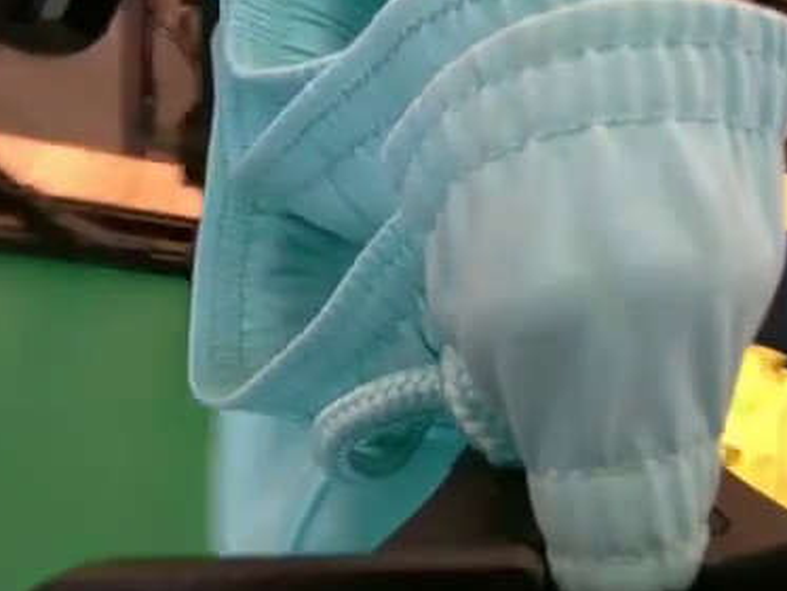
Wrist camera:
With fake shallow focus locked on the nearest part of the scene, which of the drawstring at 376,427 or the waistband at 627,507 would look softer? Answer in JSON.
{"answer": "the drawstring"}
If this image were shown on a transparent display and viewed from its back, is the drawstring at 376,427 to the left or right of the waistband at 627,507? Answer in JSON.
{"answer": "right"}
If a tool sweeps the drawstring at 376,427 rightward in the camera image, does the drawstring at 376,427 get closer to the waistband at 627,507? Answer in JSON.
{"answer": "yes"}
